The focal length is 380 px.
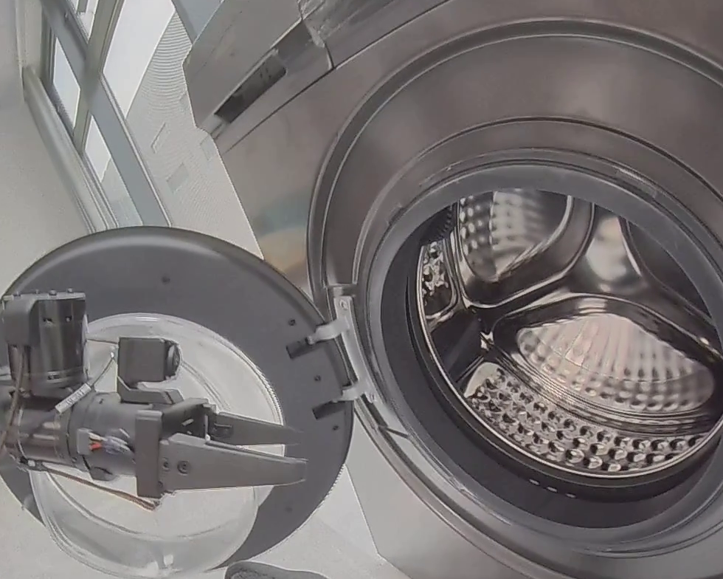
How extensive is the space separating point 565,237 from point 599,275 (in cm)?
6.4

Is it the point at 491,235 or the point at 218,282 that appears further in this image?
the point at 491,235

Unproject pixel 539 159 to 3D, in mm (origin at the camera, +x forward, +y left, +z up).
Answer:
(216, -100, 75)

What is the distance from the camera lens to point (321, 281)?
0.405 metres

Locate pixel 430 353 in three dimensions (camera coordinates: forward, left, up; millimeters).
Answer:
(438, -79, -70)

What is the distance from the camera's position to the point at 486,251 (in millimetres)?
597

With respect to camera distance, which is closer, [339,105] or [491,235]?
[339,105]

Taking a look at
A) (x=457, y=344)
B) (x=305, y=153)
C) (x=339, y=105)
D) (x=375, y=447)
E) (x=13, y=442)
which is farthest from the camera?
(x=457, y=344)

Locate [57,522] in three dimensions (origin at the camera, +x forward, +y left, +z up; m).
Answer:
(0.270, 0.318, -0.233)

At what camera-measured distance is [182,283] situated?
33.6cm

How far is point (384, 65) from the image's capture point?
246mm

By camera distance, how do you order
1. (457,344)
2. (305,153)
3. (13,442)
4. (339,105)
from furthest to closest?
1. (457,344)
2. (305,153)
3. (339,105)
4. (13,442)

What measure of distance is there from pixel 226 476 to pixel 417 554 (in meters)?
0.472

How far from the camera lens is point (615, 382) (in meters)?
0.498

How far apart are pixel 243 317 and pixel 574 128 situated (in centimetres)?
29.8

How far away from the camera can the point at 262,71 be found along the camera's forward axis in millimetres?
308

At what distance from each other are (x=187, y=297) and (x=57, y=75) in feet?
12.434

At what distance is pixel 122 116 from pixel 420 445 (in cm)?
273.4

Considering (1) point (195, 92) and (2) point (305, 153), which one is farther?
(1) point (195, 92)

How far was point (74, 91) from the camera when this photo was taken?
8.227 ft

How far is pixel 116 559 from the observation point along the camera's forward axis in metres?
0.291

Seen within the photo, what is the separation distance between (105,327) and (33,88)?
13.380 feet

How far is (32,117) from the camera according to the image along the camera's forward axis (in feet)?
9.261
